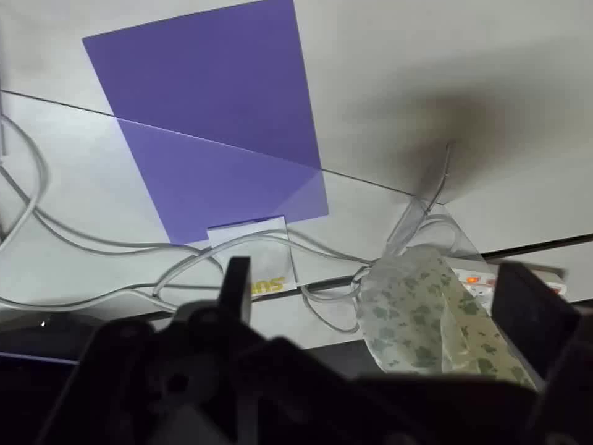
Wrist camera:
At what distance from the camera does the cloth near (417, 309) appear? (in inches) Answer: 18 in
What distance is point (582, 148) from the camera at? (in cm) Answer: 70 cm
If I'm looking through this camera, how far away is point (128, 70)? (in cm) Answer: 57 cm
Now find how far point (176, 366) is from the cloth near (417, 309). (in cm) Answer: 39 cm
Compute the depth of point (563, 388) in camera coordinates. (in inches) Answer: 3 in
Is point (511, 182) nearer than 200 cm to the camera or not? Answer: yes
